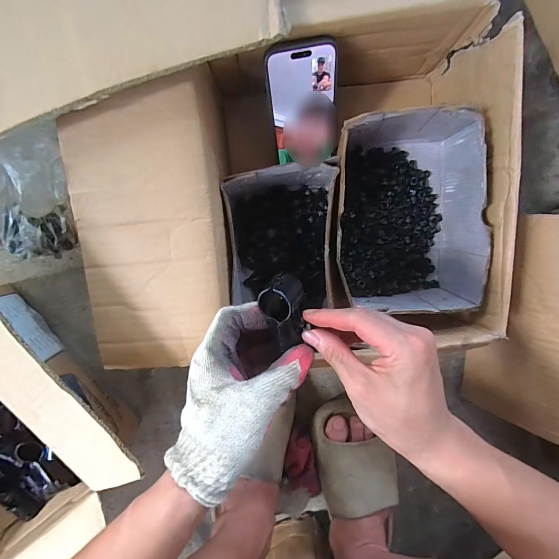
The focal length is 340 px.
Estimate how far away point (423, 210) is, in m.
0.346
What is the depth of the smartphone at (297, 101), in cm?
36.9
